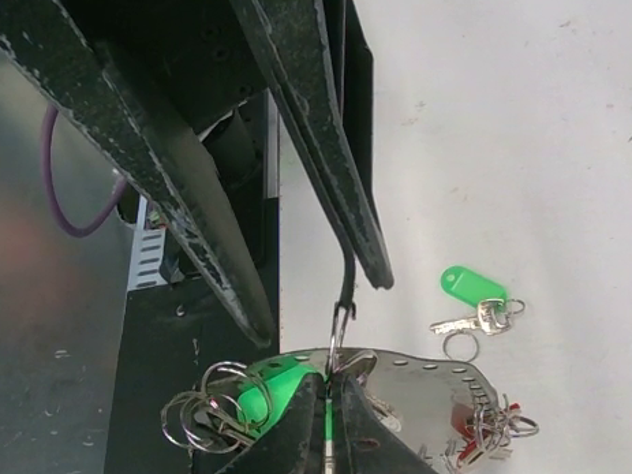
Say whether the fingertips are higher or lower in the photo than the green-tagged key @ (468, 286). lower
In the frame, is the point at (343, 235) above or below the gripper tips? above
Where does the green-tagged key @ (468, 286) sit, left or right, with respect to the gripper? right
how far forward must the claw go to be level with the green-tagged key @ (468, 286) around 19.2 centimetres
